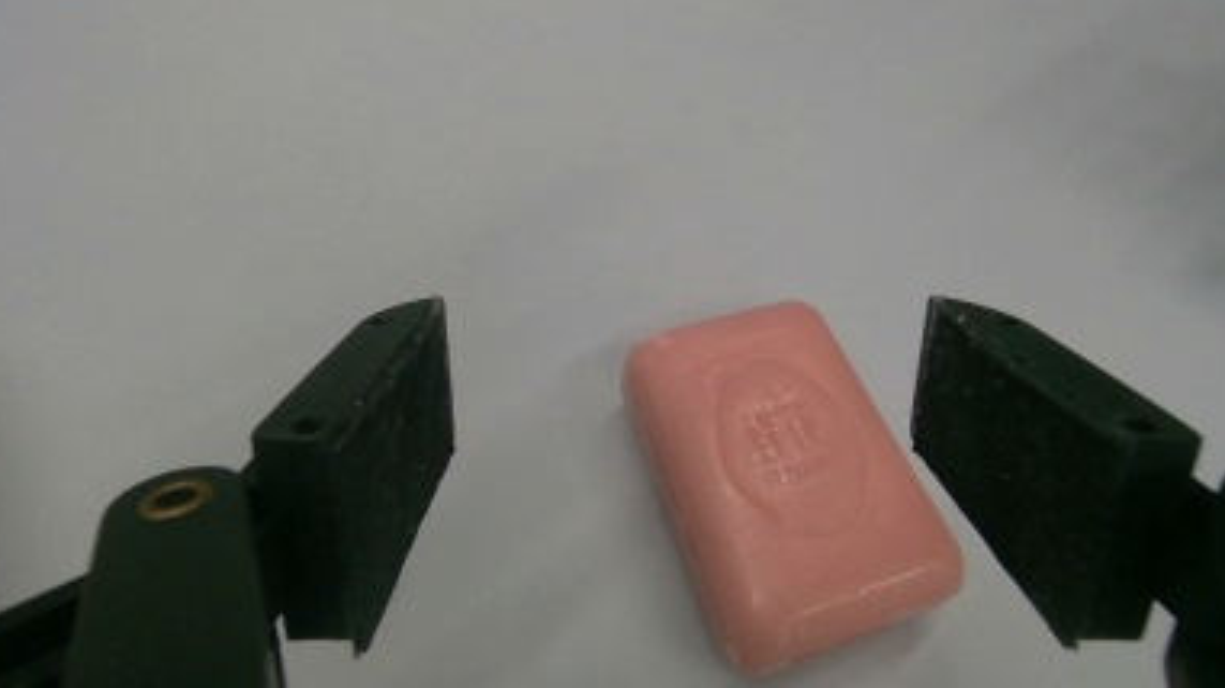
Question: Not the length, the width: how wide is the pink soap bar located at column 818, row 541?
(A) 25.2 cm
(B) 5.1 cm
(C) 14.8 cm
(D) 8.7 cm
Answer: B

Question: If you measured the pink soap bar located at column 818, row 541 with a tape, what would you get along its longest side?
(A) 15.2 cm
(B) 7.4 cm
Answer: B

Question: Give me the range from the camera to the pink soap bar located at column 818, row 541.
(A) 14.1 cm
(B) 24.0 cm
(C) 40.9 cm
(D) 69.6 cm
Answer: A

